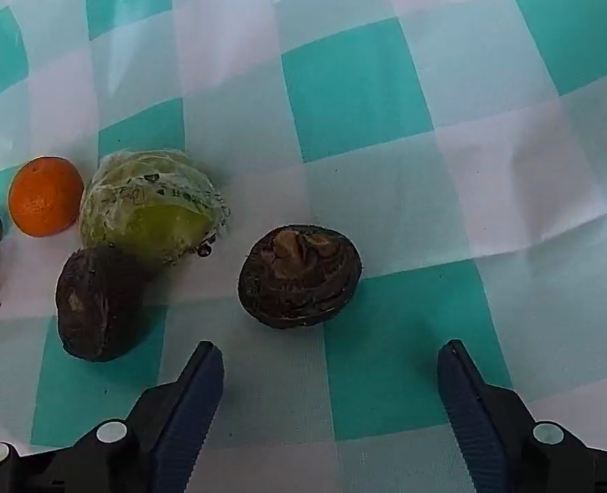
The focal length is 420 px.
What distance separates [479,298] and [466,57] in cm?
10.4

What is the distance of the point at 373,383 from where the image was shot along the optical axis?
0.12 m

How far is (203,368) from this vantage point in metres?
0.11

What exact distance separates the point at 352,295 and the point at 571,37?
14.8cm

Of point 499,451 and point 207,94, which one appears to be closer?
point 499,451

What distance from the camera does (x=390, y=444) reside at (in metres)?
0.11

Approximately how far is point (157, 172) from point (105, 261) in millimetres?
41

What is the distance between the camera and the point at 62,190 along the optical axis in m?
0.18

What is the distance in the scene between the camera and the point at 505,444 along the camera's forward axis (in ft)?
0.23

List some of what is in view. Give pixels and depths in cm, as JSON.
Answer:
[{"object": "dark round fruit", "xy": [301, 276], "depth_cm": 12.9}]

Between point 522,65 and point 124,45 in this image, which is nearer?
point 522,65

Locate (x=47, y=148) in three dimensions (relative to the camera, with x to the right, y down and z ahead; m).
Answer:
(-0.161, -0.061, 0.225)

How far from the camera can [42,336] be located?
0.496 feet

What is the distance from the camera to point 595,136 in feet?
0.42

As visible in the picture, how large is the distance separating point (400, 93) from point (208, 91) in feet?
0.32

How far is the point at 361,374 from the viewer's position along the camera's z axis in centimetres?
12.6

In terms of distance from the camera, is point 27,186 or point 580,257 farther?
point 27,186

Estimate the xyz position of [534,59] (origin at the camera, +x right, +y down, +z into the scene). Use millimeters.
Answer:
(99, -82, 150)
